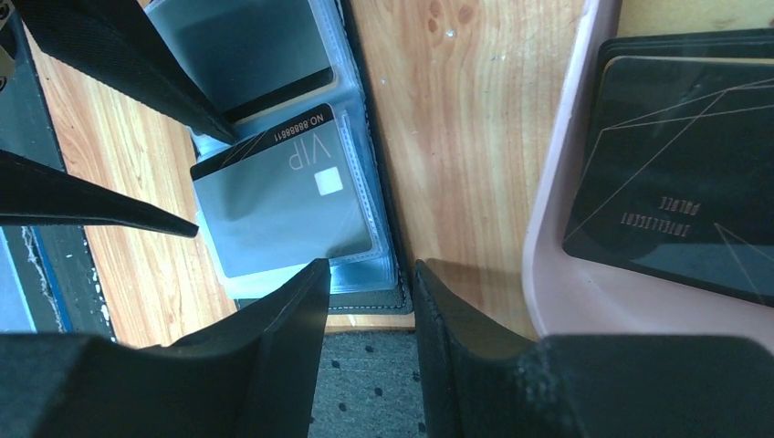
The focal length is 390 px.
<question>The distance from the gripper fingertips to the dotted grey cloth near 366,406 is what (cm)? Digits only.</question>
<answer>7.0</answer>
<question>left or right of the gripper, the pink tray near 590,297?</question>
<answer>right</answer>
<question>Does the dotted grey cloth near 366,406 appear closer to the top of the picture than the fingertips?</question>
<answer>no</answer>
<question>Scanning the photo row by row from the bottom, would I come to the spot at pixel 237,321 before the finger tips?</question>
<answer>yes</answer>
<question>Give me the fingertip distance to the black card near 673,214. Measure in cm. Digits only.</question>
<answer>9.6</answer>
